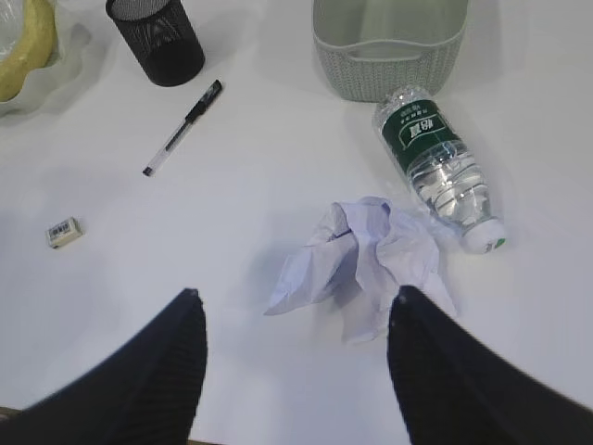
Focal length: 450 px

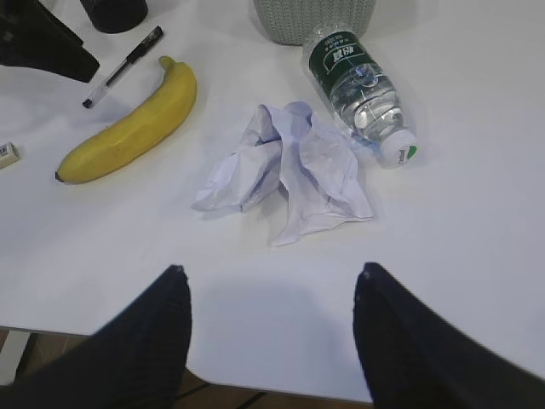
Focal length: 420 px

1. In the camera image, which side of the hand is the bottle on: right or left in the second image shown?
Right
